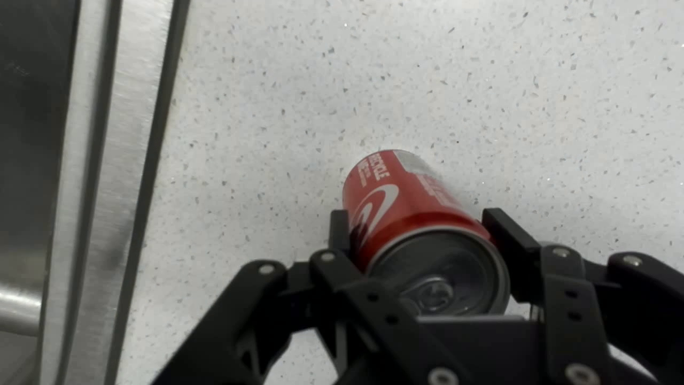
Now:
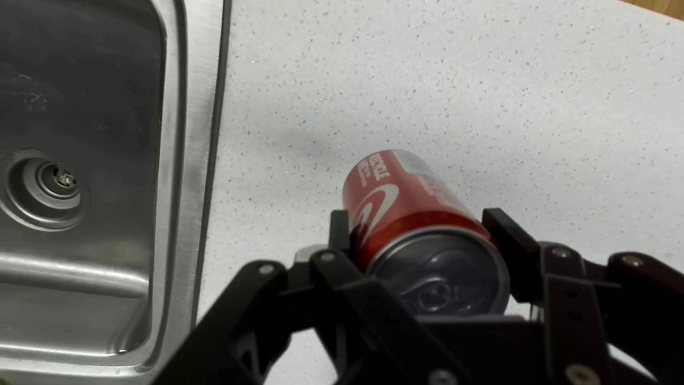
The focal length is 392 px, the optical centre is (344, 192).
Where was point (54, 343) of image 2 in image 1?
out of view
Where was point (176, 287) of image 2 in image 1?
[82, 327]
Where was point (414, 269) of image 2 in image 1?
moved
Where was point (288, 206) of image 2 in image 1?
[287, 203]
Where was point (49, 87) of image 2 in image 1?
out of view
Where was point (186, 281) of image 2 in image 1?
[101, 318]
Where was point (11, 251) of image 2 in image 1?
out of view
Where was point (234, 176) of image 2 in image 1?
[200, 140]
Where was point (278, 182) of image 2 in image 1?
[275, 158]
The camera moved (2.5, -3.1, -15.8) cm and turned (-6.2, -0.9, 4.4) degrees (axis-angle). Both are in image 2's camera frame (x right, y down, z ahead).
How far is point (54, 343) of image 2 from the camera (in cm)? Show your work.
Same point in image 1: out of view, so can't triangulate
Estimated depth ≈ 44.8 cm
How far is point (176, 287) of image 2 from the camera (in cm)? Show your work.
Same point in image 1: (82, 327)
Lens distortion: small
Without the rotation = (82, 327) rotated by (6.2, 0.9, -4.4) degrees = (108, 298)
Disparity in x = 108 − 176 = -68 px
Pixels from centre = 108 − 344 = -236 px
Depth = (focal length × move right − pixels from centre × move ahead) / disparity = (392 × 2.5 − (-236) × (-15.8)) / (-68) = (980 − 3728.8) / (-68) = -2748.8 / (-68) = 40.4 cm
